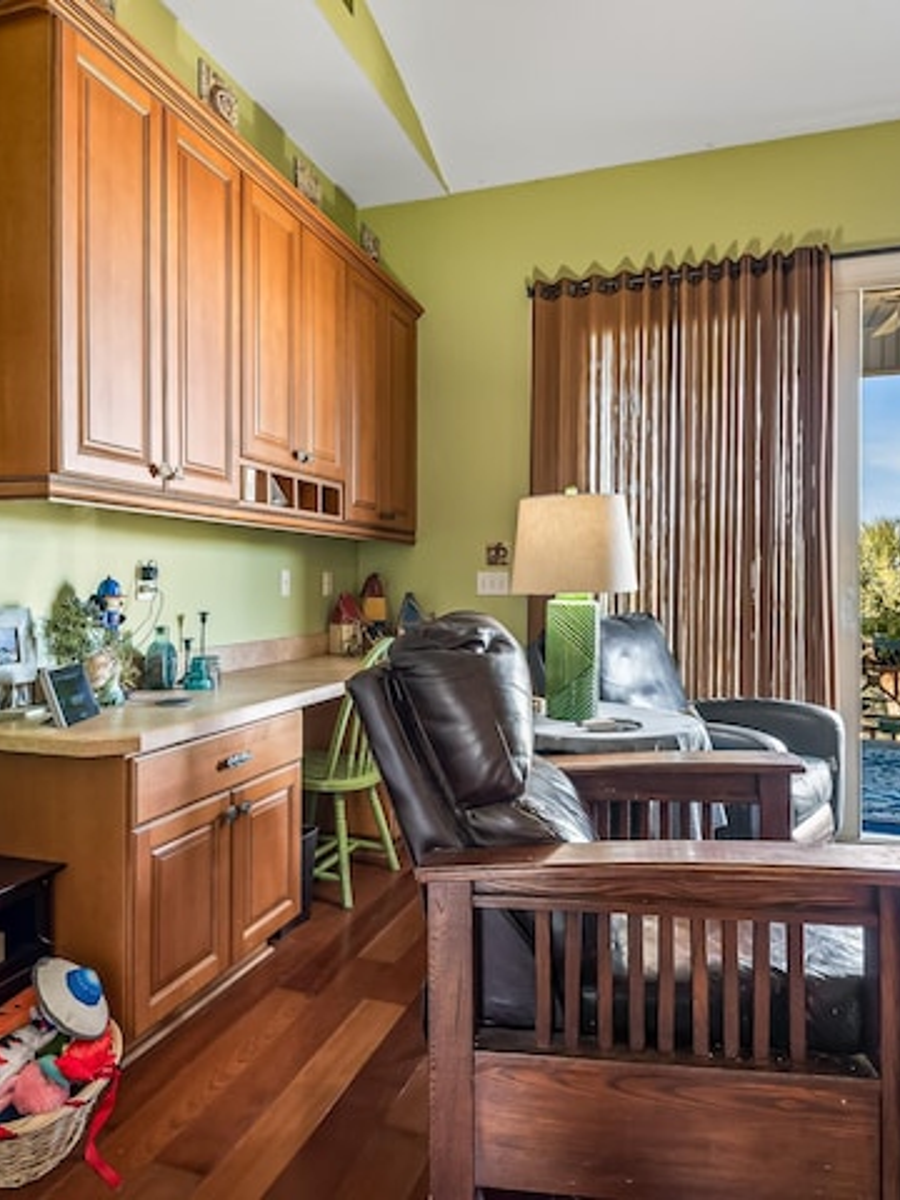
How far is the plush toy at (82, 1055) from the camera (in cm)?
149.0
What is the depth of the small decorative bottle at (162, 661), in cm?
239.1
